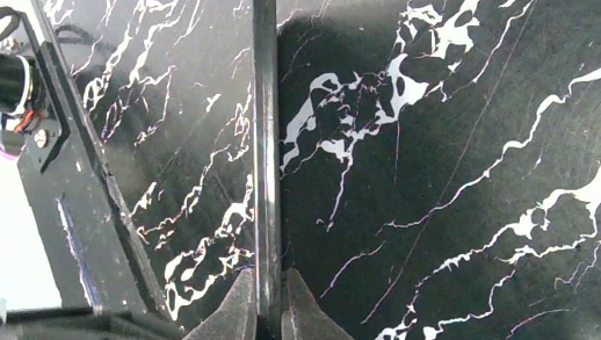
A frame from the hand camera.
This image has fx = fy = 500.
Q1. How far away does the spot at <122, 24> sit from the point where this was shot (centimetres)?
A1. 44.4 cm

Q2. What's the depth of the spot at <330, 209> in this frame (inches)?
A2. 11.4 in

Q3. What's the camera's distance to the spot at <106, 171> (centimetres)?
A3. 45.0 cm

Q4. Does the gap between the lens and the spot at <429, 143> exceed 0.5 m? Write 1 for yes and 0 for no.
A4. 0

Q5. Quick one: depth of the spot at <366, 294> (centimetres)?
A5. 27.0 cm

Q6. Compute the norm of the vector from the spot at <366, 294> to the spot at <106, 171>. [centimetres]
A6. 28.6 cm

